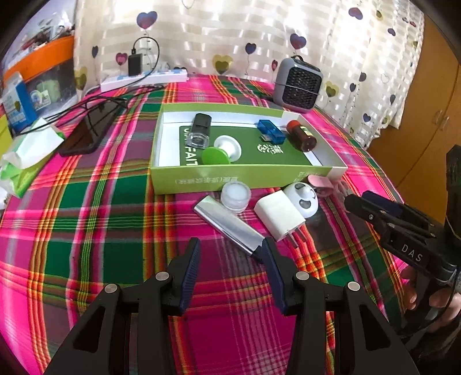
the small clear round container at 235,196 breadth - 2.6cm
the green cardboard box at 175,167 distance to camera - 14.0cm
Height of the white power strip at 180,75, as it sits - 2.3cm
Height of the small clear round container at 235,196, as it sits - 1.8cm
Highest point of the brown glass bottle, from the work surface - 3.3cm
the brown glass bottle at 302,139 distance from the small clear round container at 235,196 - 15.9cm
